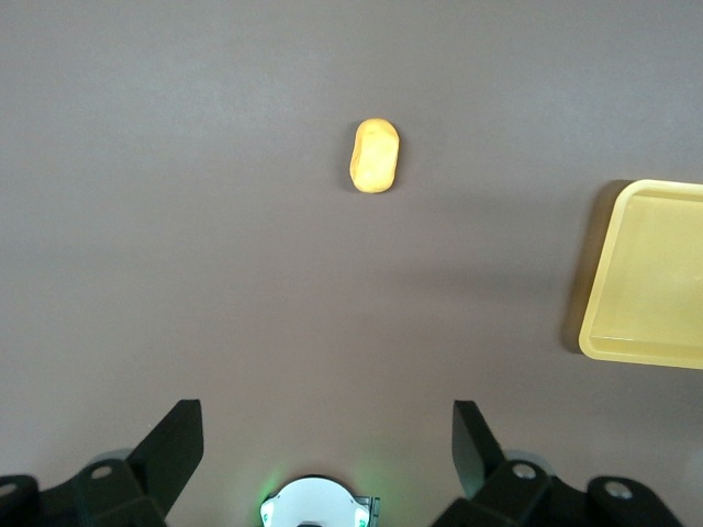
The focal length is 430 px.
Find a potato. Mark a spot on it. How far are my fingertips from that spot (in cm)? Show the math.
Where the fingertips would meet: at (328, 428), depth ≈ 16.4 cm
Potato: at (374, 155), depth ≈ 52.5 cm
Ahead = object depth − fingertip depth = 52.5 − 16.4 = 36.1 cm
Right of the fingertips ≈ 3.4 cm
Down from the fingertips ≈ -20.1 cm
Total distance = √(ahead² + right² + down²) = √(36.1² + 3.4² + (-20.1)²) = 41.5 cm
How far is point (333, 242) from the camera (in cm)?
60.7
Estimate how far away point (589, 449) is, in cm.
68.8
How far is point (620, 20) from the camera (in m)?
0.519
